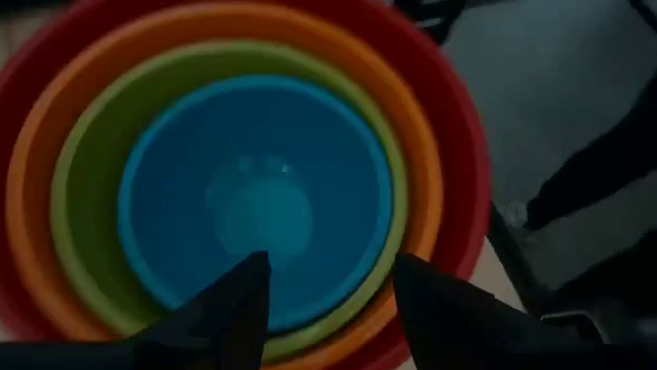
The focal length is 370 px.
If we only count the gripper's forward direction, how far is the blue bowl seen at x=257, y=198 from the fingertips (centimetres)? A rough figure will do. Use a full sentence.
The forward offset of the blue bowl seen at x=257, y=198 from the gripper's fingertips along the gripper's axis is 14 cm.
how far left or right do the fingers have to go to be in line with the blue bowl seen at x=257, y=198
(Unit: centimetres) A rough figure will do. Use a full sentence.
The TCP must translate sideways to align with the blue bowl seen at x=257, y=198, by 4 cm left.
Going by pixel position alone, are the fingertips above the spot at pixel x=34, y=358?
Yes.
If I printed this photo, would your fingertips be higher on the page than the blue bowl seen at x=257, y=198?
No.
